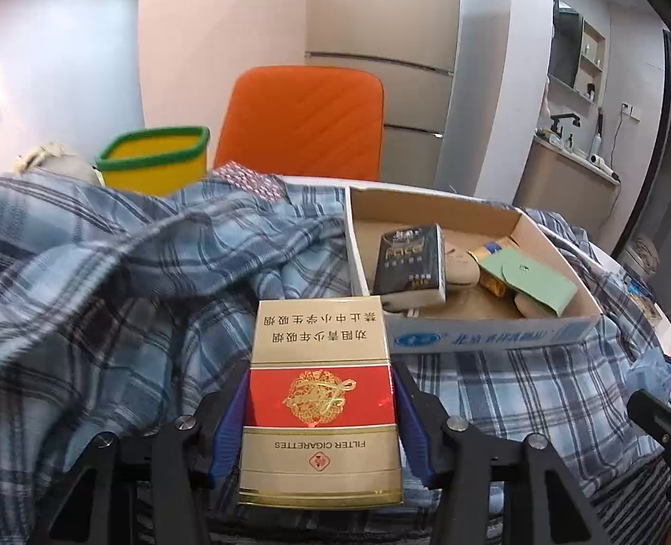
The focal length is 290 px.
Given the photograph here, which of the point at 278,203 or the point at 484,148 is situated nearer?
the point at 278,203

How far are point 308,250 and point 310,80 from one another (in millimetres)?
450

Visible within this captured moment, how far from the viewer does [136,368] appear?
0.13 m

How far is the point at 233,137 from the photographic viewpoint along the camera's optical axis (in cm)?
58.7

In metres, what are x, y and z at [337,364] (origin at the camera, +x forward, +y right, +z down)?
(0.105, 0.001, 0.034)

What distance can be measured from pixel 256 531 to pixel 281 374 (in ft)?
0.24

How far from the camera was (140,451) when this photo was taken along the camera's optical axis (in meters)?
0.06

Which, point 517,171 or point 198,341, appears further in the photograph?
point 517,171

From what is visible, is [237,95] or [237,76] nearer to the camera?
[237,95]

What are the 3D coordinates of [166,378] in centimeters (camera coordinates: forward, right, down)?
(13.9, -9.7, 6.0)

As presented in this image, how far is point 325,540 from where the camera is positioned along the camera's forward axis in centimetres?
8.0

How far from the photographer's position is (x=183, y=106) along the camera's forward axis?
1235 millimetres

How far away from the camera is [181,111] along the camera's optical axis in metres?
1.25

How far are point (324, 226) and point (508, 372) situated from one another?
0.22m

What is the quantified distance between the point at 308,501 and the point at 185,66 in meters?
1.71

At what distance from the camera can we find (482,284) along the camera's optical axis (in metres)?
0.26

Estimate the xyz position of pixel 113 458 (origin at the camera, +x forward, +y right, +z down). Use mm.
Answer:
(46, -57, 47)

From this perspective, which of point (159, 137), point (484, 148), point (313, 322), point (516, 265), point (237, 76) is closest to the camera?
point (313, 322)

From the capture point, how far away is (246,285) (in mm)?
205

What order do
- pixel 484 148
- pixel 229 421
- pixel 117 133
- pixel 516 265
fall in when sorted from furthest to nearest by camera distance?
pixel 117 133
pixel 484 148
pixel 516 265
pixel 229 421

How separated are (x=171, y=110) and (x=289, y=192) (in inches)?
56.63

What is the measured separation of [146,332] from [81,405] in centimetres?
7.1

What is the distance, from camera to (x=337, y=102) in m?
0.52
